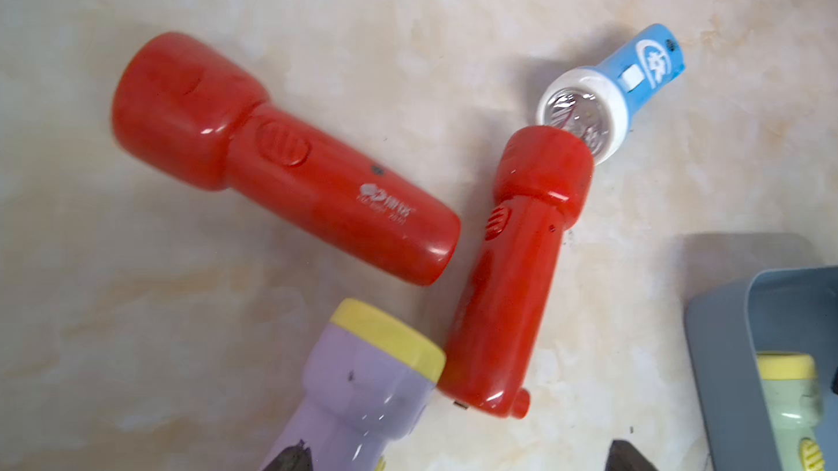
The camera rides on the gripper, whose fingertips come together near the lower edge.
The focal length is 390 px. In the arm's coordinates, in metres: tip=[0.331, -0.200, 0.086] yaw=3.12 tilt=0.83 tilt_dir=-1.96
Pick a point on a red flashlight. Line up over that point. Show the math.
Red flashlight: pixel (199, 122)
Going straight down, the gripper lands at: (409, 444)
Offset right in the picture ≈ -0.073 m
Offset up in the picture ≈ 0.094 m
Picture right, in the arm's axes = (cos(yaw), sin(yaw)) = (cos(3.12), sin(3.12)) = (-1.000, 0.022)
Picture up, in the arm's axes = (-sin(yaw), cos(yaw)) = (-0.022, -1.000)
Move = offset right × picture right + offset up × picture up = -0.073 × (-1.000, 0.022) + 0.094 × (-0.022, -1.000) = (0.071, -0.096) m
Goal = tip + move = (0.331, -0.200) + (0.071, -0.096) = (0.402, -0.296) m
Distance to move = √(0.071² + (-0.096)²) = 0.119 m
Lined up already (within 0.02 m)? 0.119 ≥ 0.02, so no
